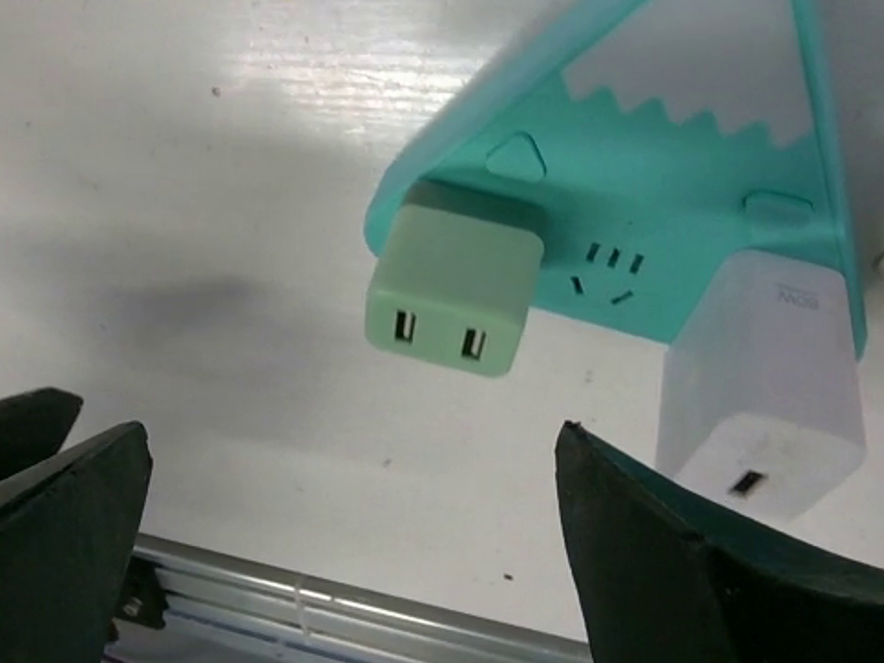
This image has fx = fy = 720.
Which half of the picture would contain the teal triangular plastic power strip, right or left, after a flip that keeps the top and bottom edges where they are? left
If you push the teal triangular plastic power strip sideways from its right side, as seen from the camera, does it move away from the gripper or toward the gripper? toward the gripper
